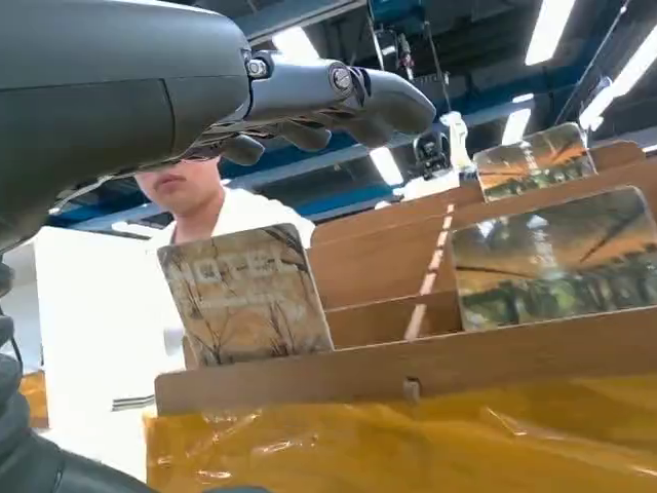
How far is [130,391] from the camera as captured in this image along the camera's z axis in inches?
25.12

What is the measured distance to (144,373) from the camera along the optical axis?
665 mm

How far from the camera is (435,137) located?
7.328 ft

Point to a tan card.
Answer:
(244, 296)

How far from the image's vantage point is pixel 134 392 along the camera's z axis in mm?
644

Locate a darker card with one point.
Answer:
(563, 262)

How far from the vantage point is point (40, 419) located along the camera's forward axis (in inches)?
22.29
